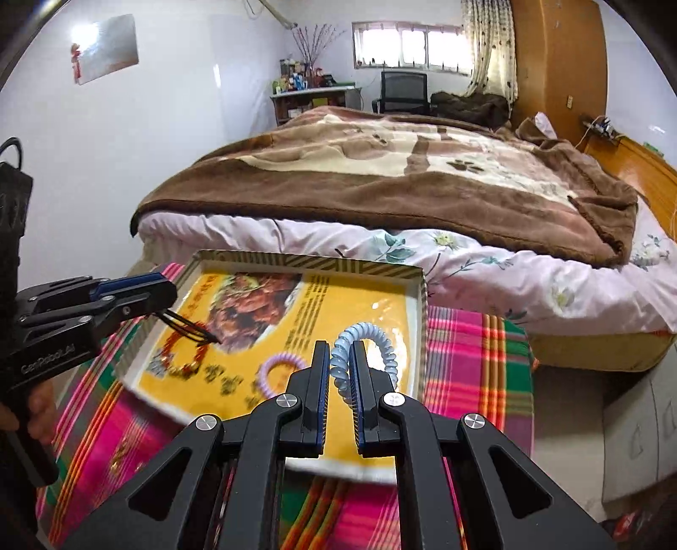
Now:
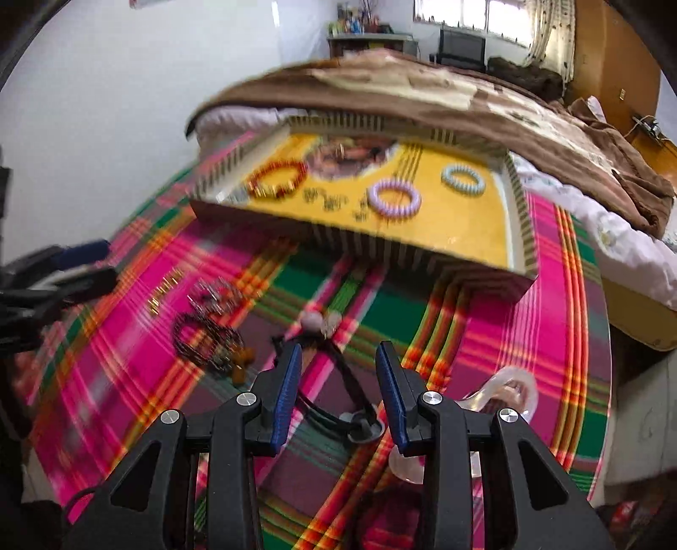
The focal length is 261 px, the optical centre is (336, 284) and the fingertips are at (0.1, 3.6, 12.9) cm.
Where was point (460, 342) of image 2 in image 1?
[336, 522]
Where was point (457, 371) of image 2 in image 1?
[332, 546]
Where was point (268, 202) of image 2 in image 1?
[177, 379]
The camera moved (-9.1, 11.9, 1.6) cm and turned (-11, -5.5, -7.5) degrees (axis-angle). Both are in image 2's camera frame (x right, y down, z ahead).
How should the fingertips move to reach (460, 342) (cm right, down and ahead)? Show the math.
Match in image 1: (336, 522)
Lens distortion: too large to triangulate
Depth by eye ~ 15.8 cm
Right of the camera ~ 8.4 cm
Down from the camera ~ 3.9 cm
Offset = (right, down, depth) - fingertips = (8.4, 3.9, 15.8) - (0.1, 3.6, 12.9) = (8.3, 0.3, 2.9) cm
Would the fingertips close on that exact spot? no
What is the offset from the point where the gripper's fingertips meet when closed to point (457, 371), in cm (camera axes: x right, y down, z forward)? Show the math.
Match in image 1: (332, 546)
Lens distortion: too large to triangulate
Depth by eye ~ 14.7 cm
Right of the camera ~ 7.7 cm
Down from the camera ~ 5.6 cm
Offset = (right, down, depth) - fingertips = (7.7, 5.6, 14.7) - (0.1, 3.6, 12.9) = (7.6, 2.0, 1.8) cm
Would the fingertips close on that exact spot? no
